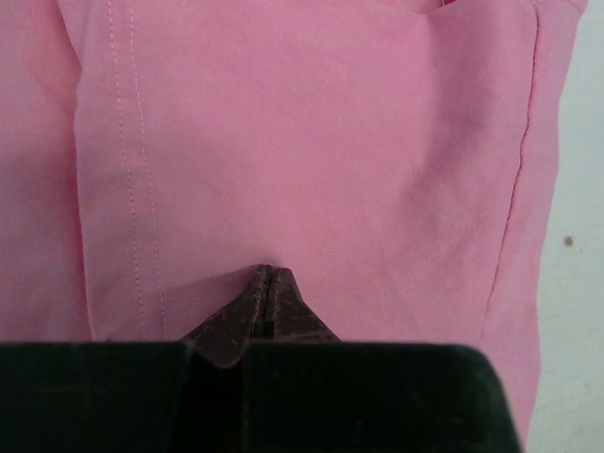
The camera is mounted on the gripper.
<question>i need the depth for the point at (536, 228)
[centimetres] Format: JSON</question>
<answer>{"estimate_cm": 20.2}</answer>
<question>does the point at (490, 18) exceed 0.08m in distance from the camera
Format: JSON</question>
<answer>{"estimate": true}</answer>
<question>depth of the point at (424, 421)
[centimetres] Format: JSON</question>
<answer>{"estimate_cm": 3.1}</answer>
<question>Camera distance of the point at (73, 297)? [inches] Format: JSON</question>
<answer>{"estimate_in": 5.2}</answer>
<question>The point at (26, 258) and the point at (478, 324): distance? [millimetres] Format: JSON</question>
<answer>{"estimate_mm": 185}</answer>
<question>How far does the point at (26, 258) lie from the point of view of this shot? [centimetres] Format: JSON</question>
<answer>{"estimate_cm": 12.6}</answer>
